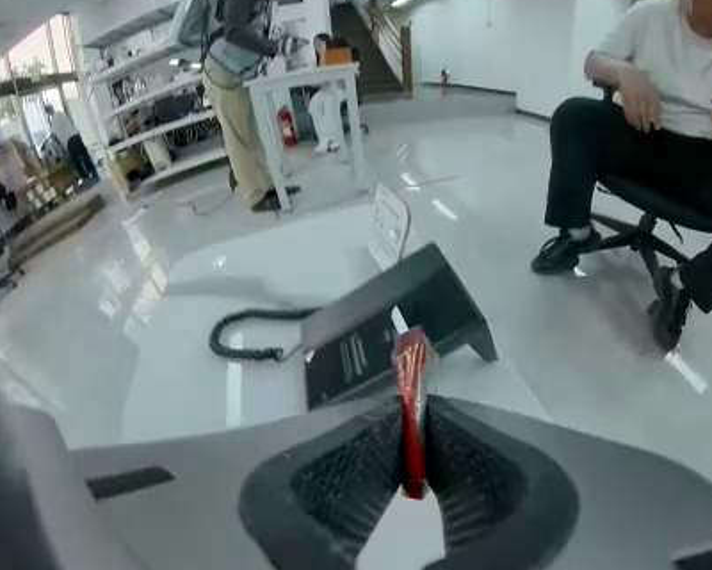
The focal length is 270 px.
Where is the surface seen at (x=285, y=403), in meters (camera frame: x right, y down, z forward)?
(-0.081, 0.131, 0.294)

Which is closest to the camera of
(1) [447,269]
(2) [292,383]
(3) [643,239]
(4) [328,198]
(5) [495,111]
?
(1) [447,269]

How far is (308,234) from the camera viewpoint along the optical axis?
0.536m

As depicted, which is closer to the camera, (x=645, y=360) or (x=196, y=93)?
(x=645, y=360)

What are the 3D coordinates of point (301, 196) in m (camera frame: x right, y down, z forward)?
(-0.387, -0.598, 1.821)

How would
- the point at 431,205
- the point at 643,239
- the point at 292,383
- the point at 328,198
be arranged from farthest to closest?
the point at 328,198
the point at 431,205
the point at 643,239
the point at 292,383

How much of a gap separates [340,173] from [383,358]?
204.7 centimetres

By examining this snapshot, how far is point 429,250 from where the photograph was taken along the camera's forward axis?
0.903 feet

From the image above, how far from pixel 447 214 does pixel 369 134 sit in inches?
87.39

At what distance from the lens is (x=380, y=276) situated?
0.296 m

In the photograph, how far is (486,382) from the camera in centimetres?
26.0

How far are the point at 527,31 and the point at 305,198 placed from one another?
4.183 m

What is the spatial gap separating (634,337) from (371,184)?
172.7 cm

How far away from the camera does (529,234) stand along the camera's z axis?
1099 mm

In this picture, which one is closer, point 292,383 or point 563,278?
point 292,383

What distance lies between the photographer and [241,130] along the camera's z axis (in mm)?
1456

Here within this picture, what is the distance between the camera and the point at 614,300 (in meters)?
0.709

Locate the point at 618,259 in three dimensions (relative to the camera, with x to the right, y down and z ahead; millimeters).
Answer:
(1166, -102, 835)

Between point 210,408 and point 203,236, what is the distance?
1703 mm

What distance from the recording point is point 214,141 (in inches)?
120.82

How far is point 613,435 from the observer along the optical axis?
1.452 feet

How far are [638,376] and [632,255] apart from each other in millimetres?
703
